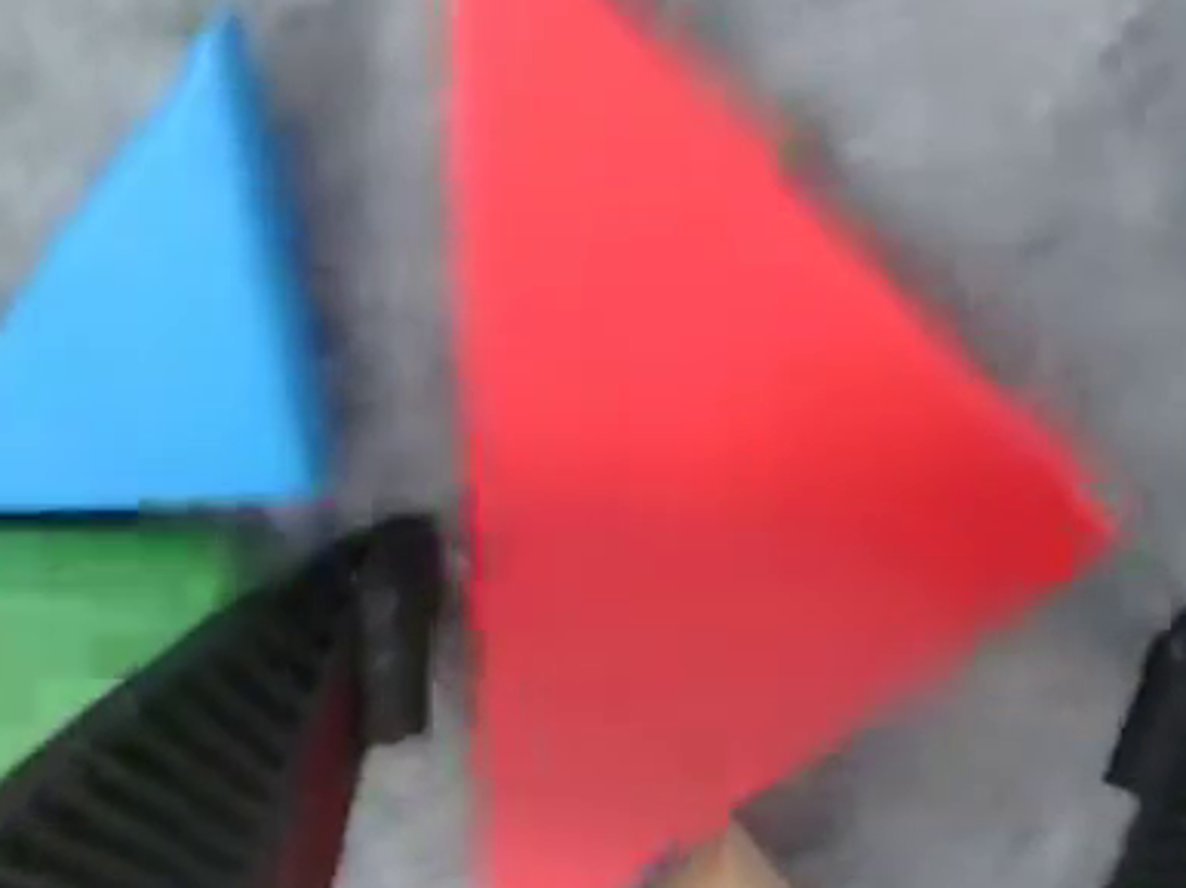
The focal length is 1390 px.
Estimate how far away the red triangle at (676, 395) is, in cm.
9.7
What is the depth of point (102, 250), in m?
0.09
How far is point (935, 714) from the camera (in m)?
0.12
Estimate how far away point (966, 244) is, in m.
0.10
